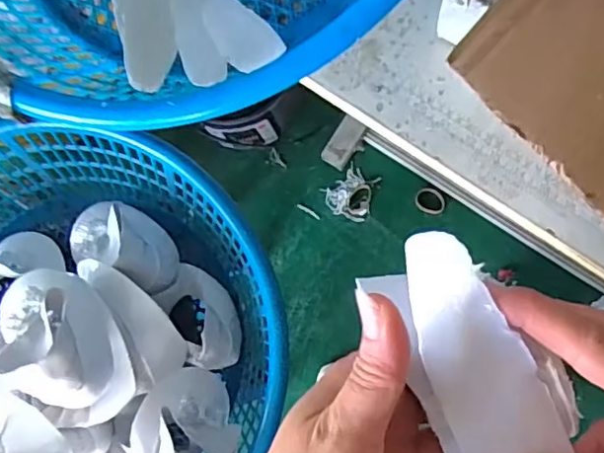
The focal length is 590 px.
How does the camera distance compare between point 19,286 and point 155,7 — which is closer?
point 155,7

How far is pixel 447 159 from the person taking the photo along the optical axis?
1.715 feet

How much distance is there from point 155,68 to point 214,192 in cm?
18.8

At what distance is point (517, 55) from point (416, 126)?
0.389 feet

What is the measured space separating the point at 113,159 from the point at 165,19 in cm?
23.3

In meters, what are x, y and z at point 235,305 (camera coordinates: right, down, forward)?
(-0.084, 0.103, 0.743)

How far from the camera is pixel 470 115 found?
52.1 cm

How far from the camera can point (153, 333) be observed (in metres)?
0.66

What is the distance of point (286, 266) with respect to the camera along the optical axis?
122.5 centimetres

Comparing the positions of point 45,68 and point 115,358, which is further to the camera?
point 115,358

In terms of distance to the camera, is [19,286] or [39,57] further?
[19,286]

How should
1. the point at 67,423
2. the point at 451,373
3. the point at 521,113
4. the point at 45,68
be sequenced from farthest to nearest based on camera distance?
the point at 67,423 > the point at 45,68 > the point at 521,113 > the point at 451,373

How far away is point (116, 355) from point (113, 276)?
0.09 metres

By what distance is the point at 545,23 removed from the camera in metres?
0.42

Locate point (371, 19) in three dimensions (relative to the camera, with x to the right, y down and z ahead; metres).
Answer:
(0.047, -0.135, 0.413)

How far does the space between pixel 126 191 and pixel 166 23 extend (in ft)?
0.95

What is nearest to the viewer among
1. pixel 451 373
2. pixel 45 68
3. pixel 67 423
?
pixel 451 373

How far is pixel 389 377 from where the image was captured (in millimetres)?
204

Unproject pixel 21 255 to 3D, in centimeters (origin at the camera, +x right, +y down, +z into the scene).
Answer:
(-35.8, 4.1, 77.1)

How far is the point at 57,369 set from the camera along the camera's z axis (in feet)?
1.78

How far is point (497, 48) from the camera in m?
0.43

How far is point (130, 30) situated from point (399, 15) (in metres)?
0.23

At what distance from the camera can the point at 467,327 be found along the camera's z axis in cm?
22.5
